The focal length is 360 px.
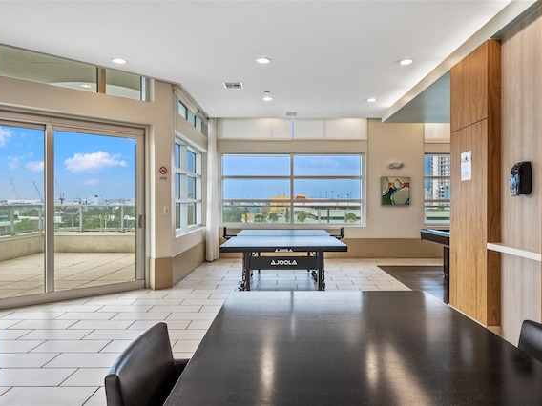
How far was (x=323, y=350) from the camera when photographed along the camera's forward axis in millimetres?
1175

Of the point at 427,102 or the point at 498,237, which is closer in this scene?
the point at 498,237

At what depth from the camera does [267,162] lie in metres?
8.39

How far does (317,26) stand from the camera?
365 cm

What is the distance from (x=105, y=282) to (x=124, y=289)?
0.28m

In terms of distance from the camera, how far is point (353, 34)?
3831 millimetres

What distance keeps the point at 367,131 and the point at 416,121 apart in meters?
1.12

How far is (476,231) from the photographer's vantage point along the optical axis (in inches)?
145

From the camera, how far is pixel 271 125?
824 cm

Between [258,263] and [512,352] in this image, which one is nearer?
[512,352]

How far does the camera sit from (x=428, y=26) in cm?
364

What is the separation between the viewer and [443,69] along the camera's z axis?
4534 mm

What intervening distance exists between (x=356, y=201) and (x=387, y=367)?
24.4 ft

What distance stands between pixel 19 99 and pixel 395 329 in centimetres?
487

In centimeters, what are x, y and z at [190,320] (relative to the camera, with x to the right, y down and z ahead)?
(-89, 131, 407)

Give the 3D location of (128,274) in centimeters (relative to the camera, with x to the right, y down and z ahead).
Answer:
(-213, 108, 551)

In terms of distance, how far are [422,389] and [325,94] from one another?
568 centimetres

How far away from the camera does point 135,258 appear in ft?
18.2

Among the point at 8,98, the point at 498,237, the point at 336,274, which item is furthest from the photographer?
the point at 336,274

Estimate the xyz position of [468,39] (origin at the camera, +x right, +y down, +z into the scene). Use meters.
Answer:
(2.15, -1.78, 3.89)

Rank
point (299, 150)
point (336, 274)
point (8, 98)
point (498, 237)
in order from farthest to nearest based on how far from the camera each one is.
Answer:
point (299, 150) > point (336, 274) > point (8, 98) > point (498, 237)

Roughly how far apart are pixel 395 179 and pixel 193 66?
203 inches

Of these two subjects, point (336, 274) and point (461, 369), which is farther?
point (336, 274)
